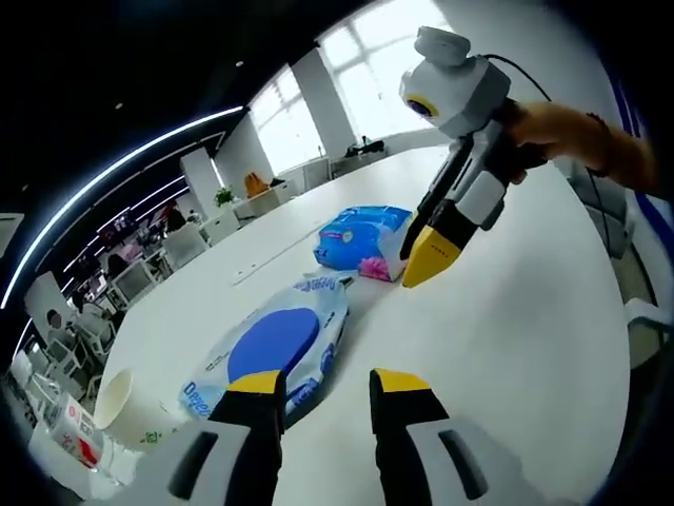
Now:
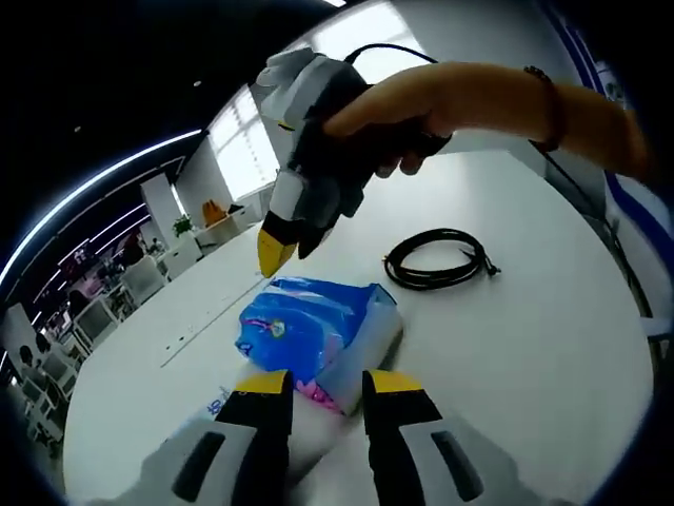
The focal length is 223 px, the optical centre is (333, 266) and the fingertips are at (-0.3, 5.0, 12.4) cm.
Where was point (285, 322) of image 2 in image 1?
[353, 231]
